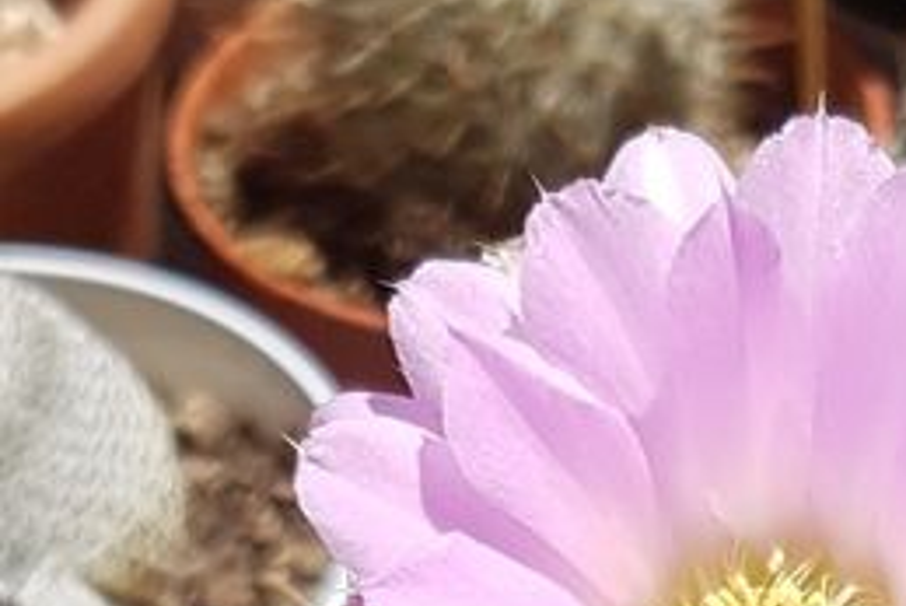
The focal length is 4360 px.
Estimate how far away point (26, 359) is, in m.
0.394
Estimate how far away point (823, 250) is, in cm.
26.2
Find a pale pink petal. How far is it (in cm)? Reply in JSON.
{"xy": [890, 331], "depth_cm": 26.0}
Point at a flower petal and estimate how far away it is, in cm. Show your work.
Pixel: (557, 471)
Edges: (459, 345), (652, 597)
Apparent size = √((652 - 459)² + (597 - 345)²) = 317 px
Physical size ≈ 1.9 cm
Depth = focal length · physical size / apparent size = 4360 · 1.9 / 317 = 26.1 cm
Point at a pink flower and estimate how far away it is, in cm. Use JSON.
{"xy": [785, 586], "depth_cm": 27.5}
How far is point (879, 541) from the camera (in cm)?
27.0
